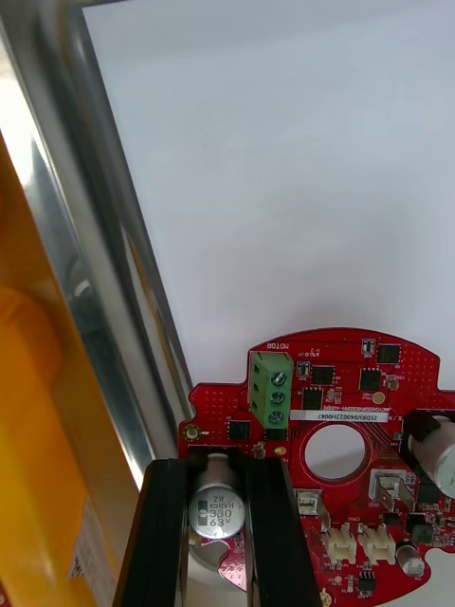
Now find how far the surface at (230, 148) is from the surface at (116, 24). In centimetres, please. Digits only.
5.6

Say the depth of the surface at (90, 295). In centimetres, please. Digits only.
12.6

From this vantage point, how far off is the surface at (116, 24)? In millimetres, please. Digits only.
125

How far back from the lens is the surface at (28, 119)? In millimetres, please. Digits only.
109

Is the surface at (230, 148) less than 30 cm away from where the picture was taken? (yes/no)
Yes

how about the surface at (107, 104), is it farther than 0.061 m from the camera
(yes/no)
Yes

